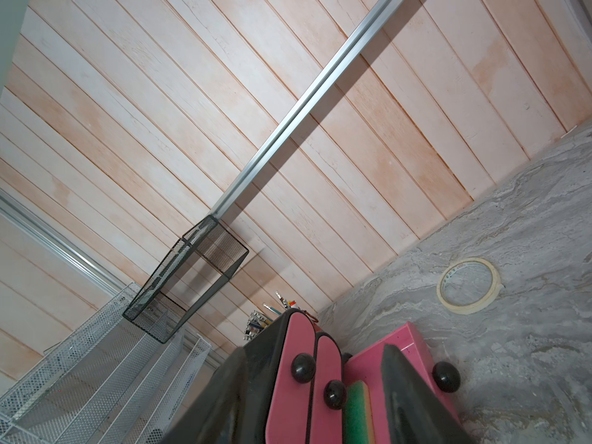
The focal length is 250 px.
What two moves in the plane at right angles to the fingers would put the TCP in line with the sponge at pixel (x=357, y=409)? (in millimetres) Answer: 56 mm right and 295 mm down to line up with the sponge at pixel (x=357, y=409).
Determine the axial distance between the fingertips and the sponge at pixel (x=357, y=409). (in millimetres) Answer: The sponge at pixel (x=357, y=409) is 140 mm ahead.
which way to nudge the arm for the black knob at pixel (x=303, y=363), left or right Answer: I'd say left.
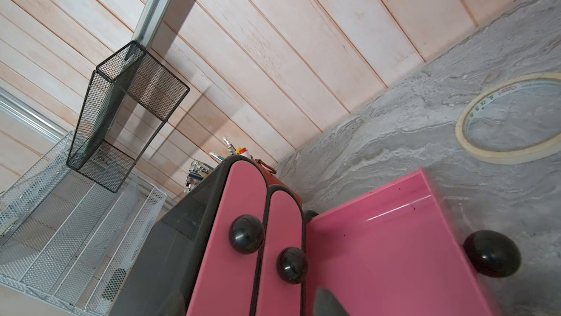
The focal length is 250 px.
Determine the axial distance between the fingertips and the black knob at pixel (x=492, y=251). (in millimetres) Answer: The black knob at pixel (x=492, y=251) is 71 mm ahead.
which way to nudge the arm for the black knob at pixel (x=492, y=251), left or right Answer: I'd say right.
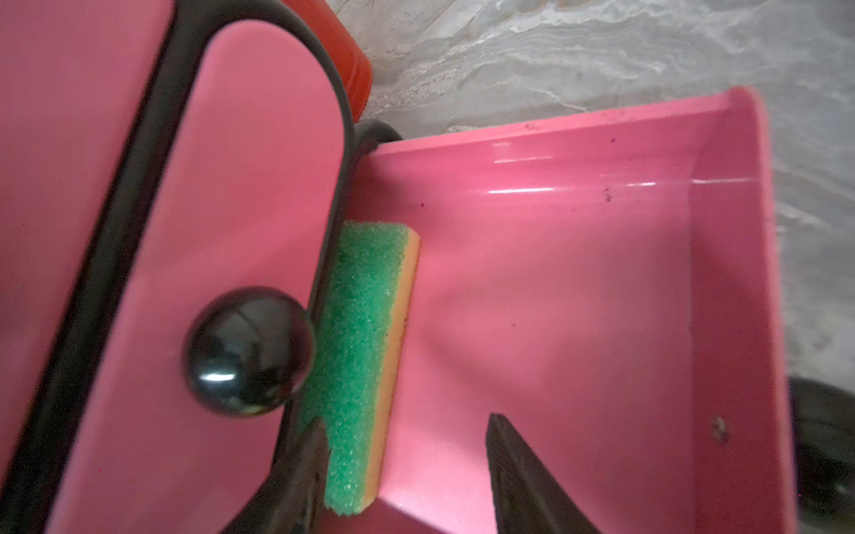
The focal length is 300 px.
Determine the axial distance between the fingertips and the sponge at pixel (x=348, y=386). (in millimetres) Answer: The sponge at pixel (x=348, y=386) is 33 mm ahead.
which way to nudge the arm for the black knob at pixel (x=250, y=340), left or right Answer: I'd say left.
